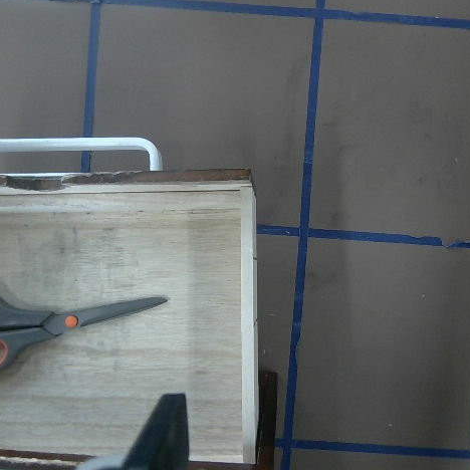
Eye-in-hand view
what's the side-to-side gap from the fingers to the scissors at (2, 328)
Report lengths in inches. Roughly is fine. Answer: Best guess: 10 inches to the left.
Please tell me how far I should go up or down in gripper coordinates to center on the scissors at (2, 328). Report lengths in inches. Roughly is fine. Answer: It's 2 inches down.
